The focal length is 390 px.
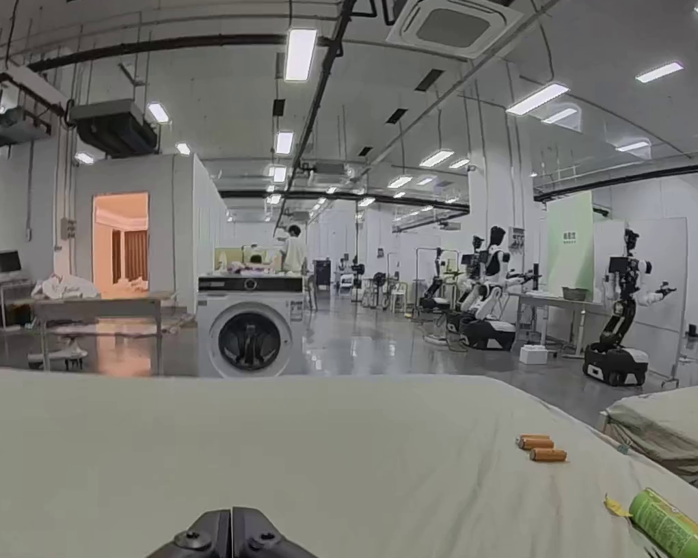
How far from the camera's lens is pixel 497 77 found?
7.07m

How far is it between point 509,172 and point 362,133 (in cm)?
389.4

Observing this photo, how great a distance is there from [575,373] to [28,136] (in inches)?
337.40

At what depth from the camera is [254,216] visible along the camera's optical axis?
8320 mm

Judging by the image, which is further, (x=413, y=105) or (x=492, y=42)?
(x=413, y=105)

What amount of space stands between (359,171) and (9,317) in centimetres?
783.4

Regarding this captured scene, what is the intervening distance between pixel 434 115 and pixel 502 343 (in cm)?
570.8

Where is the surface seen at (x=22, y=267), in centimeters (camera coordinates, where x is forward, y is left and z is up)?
(508.0, 554.5, 43.9)

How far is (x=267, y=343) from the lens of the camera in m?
2.17

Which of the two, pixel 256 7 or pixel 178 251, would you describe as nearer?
pixel 256 7

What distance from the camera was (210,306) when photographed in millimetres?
2004

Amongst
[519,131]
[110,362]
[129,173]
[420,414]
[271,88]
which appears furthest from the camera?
[271,88]

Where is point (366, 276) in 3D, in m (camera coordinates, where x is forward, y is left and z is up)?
(8.293, -0.366, 0.048)

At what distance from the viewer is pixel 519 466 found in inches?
23.28

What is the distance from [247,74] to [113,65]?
9.195 feet

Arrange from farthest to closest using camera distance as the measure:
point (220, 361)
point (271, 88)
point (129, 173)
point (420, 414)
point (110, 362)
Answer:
point (271, 88)
point (129, 173)
point (110, 362)
point (220, 361)
point (420, 414)

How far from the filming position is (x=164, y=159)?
6.44 m

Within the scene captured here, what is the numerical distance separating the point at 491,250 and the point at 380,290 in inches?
138.84

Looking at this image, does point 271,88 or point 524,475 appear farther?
point 271,88

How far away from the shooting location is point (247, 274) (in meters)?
2.07

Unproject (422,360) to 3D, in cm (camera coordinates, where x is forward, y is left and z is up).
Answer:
(414.2, -81.8, -84.5)

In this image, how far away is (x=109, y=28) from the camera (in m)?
4.55

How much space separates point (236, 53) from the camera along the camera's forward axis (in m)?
6.74
